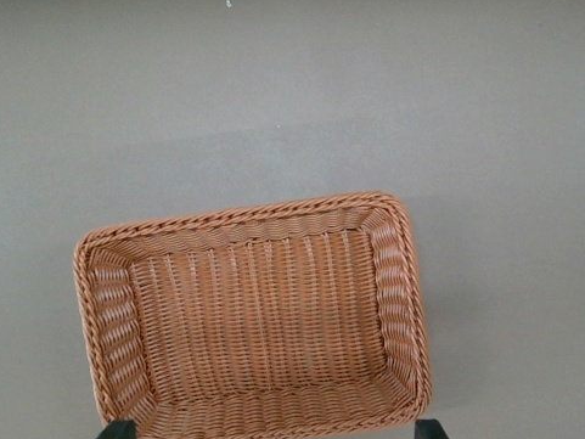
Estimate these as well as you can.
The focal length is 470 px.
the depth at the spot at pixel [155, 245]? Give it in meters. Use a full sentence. Along the camera's viewing axis, the spot at pixel [155, 245] is 0.502 metres out.
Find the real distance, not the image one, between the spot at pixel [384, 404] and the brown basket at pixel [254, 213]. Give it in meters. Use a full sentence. Going straight from the spot at pixel [384, 404] to the brown basket at pixel [254, 213] covers 0.243 metres.
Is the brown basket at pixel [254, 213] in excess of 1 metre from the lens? no
